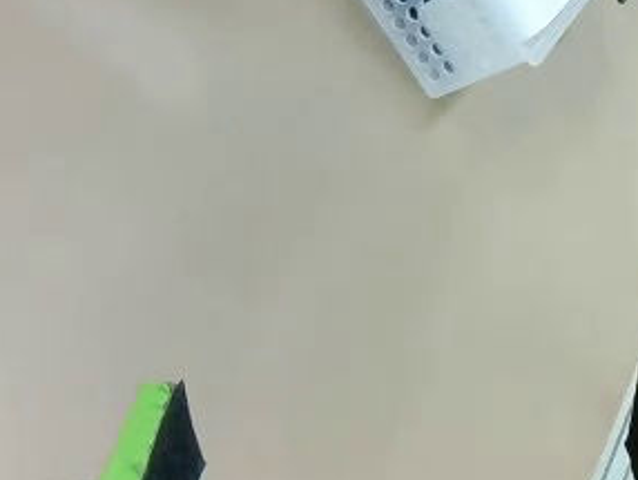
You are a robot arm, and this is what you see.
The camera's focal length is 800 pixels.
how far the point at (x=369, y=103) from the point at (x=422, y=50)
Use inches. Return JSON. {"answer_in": 2.1}
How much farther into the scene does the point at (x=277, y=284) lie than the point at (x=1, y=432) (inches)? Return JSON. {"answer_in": 3.8}
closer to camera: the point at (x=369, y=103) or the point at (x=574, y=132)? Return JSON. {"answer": "point at (x=369, y=103)"}
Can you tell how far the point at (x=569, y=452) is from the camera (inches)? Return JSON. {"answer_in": 17.7}
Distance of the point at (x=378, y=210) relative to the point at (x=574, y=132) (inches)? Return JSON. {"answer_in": 9.3}
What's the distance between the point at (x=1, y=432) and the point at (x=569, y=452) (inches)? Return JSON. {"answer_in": 12.8}
